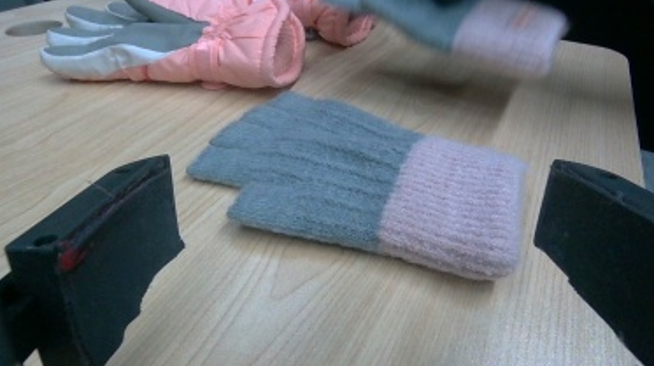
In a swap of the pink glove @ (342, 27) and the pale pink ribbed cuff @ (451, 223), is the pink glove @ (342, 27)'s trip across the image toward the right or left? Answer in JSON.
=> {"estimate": "right"}
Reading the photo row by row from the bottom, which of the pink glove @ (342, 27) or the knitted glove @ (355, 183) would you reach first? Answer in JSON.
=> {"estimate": "the knitted glove"}
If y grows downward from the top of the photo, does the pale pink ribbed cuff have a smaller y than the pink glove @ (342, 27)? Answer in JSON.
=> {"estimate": "no"}
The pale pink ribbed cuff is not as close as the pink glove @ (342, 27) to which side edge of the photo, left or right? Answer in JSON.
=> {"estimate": "left"}
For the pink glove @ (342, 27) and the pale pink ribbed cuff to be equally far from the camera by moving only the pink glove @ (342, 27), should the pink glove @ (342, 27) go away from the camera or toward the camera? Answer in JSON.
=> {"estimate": "toward the camera"}
